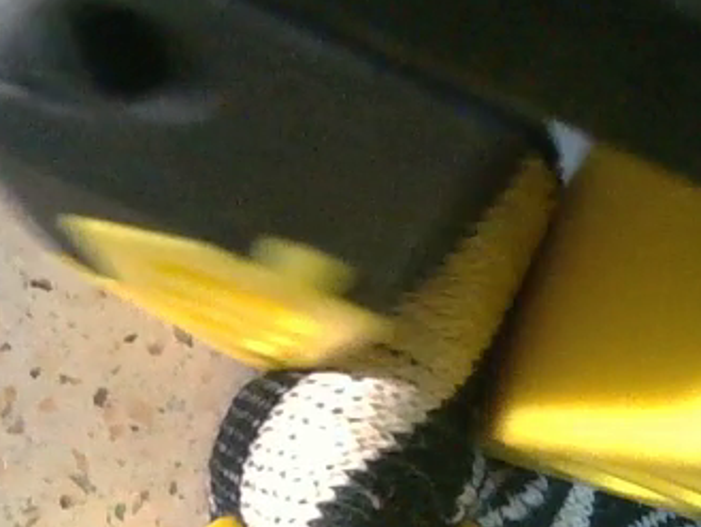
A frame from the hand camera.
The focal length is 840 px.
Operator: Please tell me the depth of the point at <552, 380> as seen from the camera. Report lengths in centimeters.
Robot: about 7.9 centimeters
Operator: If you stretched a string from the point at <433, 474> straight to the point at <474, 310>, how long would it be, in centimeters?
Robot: about 1.7 centimeters
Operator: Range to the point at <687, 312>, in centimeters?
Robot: about 6.4 centimeters
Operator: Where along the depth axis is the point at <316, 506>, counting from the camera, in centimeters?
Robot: about 7.9 centimeters
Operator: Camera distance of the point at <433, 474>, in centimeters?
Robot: about 8.2 centimeters
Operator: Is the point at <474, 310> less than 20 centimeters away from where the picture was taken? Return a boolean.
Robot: true
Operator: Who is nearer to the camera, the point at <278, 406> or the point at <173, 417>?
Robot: the point at <278, 406>
